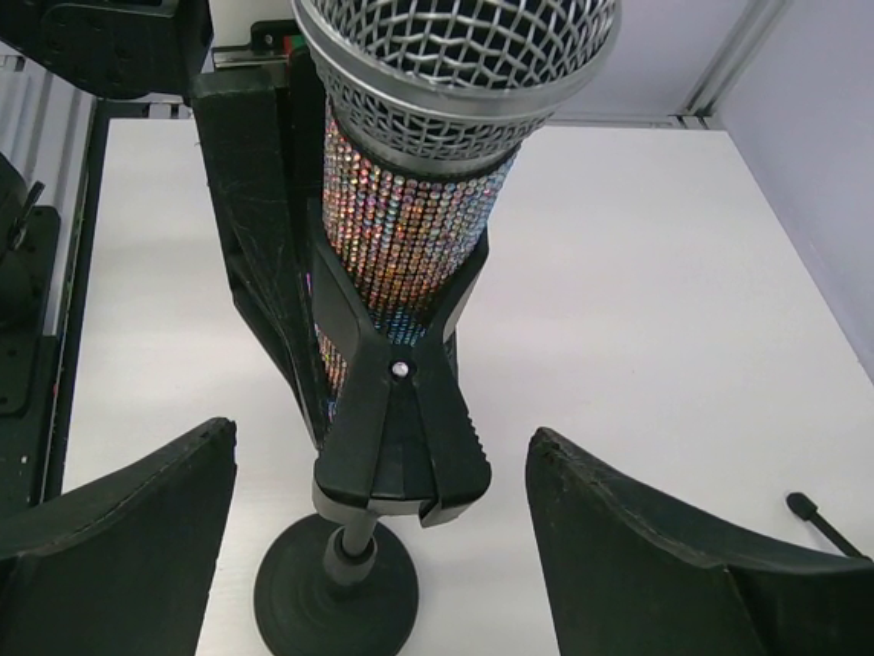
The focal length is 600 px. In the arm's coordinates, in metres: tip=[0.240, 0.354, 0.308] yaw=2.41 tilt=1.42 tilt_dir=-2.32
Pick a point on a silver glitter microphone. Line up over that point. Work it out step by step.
Silver glitter microphone: pixel (439, 84)
Where the gripper would land: (377, 438)
Offset right in the image: about -0.003 m
Offset up in the image: about 0.018 m
Image right, in the arm's axes = (cos(yaw), sin(yaw)) = (cos(2.41), sin(2.41)) = (-0.744, 0.668)
Image up, in the arm's axes = (-sin(yaw), cos(yaw)) = (-0.668, -0.744)
Move = offset right * image right + offset up * image up = -0.003 * (-0.744, 0.668) + 0.018 * (-0.668, -0.744) = (-0.010, -0.015) m
Target = tip + move = (0.240, 0.354) + (-0.010, -0.015) = (0.230, 0.339) m
Distance to move = sqrt((-0.010)^2 + (-0.015)^2) = 0.018 m
Lined up already (within 0.02 m)? 0.018 < 0.02, so yes
